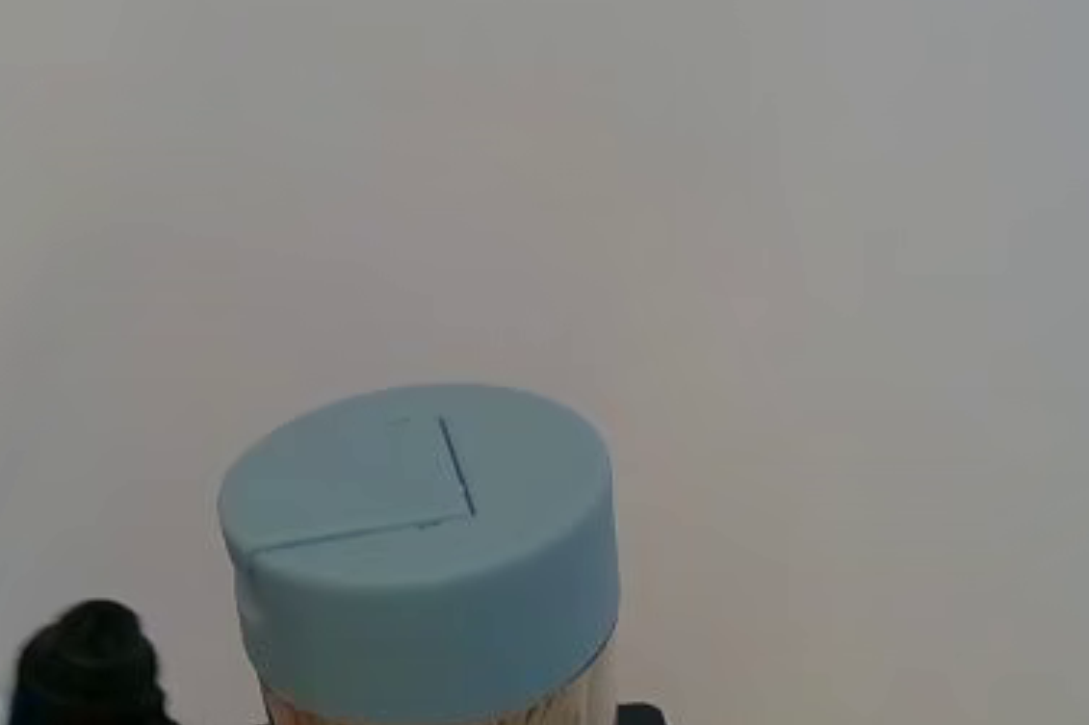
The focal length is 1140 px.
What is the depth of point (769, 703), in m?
0.36
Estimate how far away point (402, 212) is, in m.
0.37
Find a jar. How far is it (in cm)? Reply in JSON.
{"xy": [417, 532], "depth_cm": 12.0}
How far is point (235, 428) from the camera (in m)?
0.42
